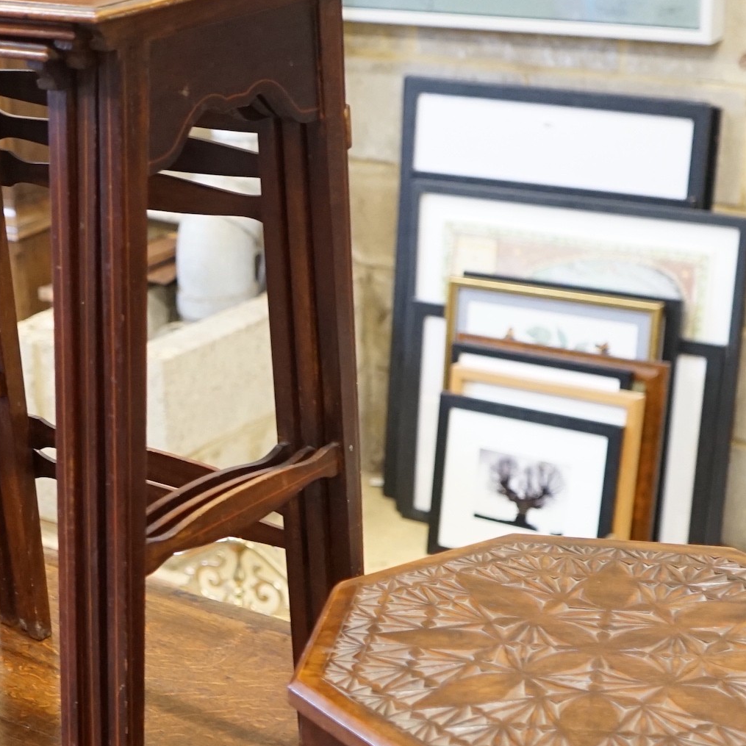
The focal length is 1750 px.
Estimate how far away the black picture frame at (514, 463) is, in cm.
316.2
